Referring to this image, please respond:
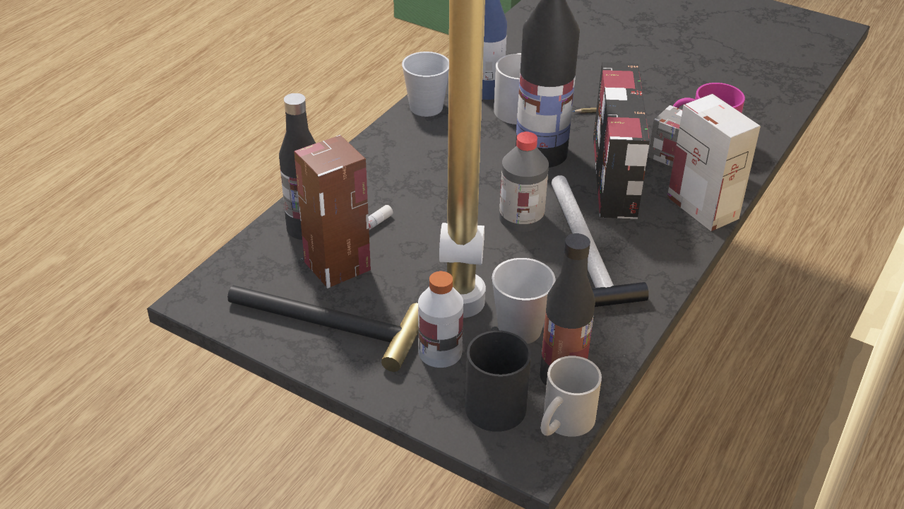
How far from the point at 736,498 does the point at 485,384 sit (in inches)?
39.80

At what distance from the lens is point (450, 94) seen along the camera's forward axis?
1323 mm

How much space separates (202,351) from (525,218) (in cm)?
103.7

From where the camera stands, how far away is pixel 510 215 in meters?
1.687

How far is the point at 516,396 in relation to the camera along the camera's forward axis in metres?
1.363

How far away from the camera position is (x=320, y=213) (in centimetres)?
150.8

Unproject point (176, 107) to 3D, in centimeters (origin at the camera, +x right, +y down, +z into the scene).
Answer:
(-79.2, -42.3, 318.1)

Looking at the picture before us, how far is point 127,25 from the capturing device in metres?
3.540

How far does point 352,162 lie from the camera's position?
1.488 meters

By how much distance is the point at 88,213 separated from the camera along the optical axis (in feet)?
9.190

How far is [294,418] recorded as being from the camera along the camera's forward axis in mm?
2295

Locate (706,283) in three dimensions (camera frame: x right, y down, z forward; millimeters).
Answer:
(605, 70, 2632)

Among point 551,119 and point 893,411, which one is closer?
point 551,119

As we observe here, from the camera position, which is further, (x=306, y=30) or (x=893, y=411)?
(x=306, y=30)

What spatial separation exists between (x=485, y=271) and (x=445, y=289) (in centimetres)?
22.8

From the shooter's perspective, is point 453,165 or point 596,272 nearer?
point 453,165

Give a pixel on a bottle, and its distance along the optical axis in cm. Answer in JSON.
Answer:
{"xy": [569, 307], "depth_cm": 135.5}

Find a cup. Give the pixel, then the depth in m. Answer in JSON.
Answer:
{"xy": [522, 285], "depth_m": 1.528}

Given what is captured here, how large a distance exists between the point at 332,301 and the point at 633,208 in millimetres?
490
